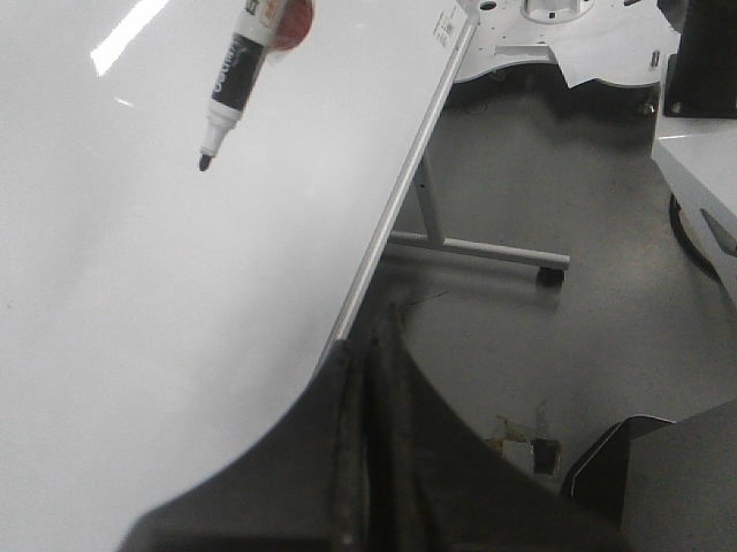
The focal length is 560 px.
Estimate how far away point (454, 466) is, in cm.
7.2
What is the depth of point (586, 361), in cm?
122.1
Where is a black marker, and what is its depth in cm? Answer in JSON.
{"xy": [221, 114], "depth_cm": 22.9}
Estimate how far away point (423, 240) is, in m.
1.397
